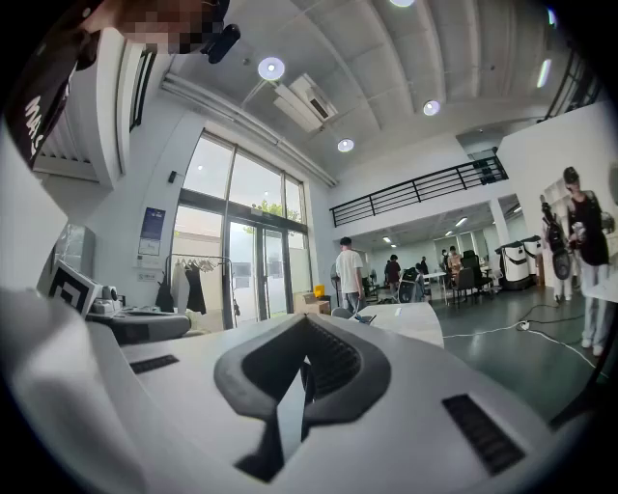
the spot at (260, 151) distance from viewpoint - 353.2 centimetres
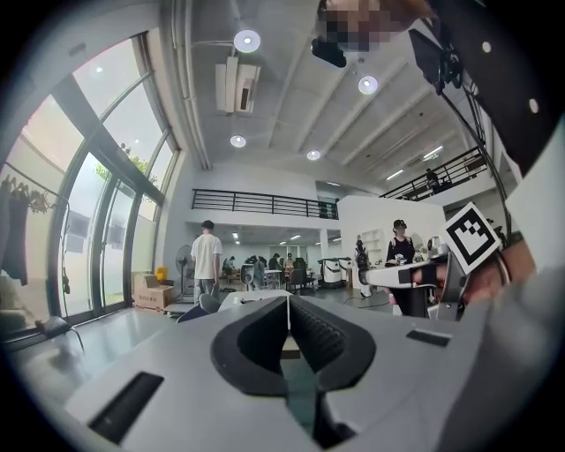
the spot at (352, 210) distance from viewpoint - 497.2 centimetres
